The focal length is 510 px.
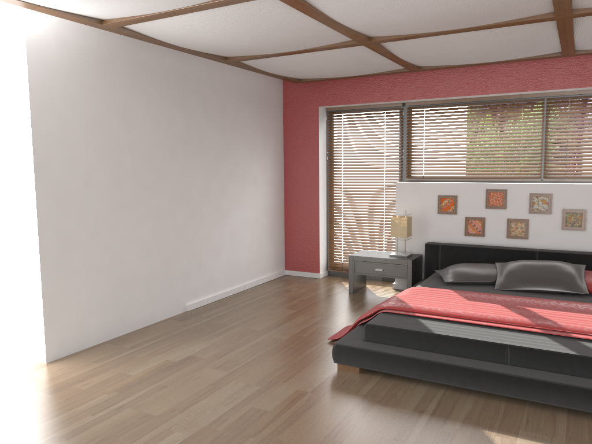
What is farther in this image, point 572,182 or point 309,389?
point 572,182

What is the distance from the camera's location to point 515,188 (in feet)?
16.7

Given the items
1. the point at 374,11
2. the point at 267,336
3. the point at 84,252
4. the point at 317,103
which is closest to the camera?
the point at 374,11

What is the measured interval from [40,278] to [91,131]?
1162mm

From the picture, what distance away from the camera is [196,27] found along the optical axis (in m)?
3.51

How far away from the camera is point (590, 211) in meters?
4.81

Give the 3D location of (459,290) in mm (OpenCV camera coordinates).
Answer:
(1374, 576, 4312)

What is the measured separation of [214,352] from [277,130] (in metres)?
3.27

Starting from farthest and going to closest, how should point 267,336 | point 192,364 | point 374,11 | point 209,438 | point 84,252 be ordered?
point 267,336 > point 84,252 > point 192,364 > point 374,11 > point 209,438

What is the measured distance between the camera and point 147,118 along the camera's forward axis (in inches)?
174

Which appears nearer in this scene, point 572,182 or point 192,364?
point 192,364

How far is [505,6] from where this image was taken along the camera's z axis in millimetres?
3112

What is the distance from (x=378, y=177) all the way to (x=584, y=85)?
2294 mm

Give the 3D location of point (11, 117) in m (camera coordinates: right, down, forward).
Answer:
(-1.99, -0.73, 3.59)

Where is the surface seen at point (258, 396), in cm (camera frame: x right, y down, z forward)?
(-23, 106, 311)

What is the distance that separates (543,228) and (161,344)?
373 centimetres

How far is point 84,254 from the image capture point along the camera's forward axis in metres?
3.93

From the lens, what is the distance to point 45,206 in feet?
11.9

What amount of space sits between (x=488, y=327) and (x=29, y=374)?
312 centimetres

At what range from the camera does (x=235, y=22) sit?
3.40 m

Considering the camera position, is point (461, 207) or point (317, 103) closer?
point (461, 207)

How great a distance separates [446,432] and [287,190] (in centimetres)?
419

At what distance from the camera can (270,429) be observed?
8.95 feet
